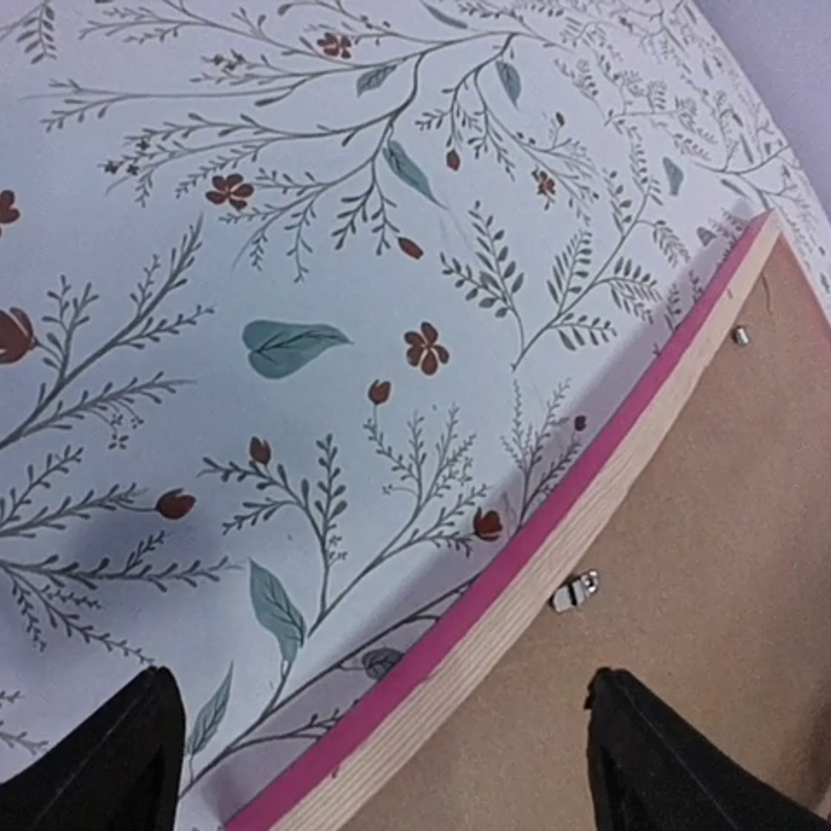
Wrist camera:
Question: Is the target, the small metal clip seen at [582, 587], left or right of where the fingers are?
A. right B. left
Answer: A

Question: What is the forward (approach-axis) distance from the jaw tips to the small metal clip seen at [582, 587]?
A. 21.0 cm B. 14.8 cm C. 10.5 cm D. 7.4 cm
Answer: D

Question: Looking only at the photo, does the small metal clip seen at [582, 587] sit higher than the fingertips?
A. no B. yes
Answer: B

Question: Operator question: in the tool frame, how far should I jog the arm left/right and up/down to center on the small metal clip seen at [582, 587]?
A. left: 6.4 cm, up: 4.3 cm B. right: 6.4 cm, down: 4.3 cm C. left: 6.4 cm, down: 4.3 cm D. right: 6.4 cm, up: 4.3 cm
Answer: B

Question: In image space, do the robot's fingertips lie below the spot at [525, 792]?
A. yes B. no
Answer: B

